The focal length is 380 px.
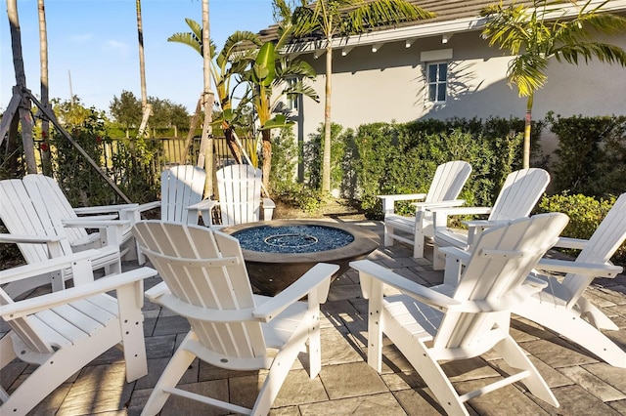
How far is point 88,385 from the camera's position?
226 cm

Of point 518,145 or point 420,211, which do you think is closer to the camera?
point 420,211

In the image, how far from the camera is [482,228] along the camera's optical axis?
12.6 ft

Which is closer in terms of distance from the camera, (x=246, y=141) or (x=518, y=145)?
(x=518, y=145)

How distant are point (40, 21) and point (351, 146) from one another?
6.03m

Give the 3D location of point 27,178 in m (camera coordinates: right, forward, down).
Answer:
(-2.80, 3.73, -0.29)

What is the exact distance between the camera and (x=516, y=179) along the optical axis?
4242 millimetres

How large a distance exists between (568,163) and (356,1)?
4.64m

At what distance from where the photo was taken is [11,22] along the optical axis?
4.71m

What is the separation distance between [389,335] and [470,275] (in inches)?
27.9

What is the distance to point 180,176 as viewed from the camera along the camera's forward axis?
490cm

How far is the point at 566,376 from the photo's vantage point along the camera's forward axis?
2297mm

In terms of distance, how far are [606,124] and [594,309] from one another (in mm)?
3910

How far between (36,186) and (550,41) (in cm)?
644

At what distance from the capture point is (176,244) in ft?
5.64

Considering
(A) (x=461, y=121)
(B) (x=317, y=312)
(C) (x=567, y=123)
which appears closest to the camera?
(B) (x=317, y=312)

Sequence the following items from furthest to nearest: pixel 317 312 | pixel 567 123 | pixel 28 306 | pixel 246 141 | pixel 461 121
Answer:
1. pixel 246 141
2. pixel 461 121
3. pixel 567 123
4. pixel 317 312
5. pixel 28 306

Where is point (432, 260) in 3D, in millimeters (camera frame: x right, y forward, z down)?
(1450, 4598, 633)

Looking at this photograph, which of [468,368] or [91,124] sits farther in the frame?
[91,124]

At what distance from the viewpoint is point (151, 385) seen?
88.6 inches

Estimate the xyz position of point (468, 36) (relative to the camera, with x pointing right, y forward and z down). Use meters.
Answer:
(2.83, 6.94, -3.14)

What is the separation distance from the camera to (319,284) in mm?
2055

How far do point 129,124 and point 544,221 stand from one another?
24.1 m
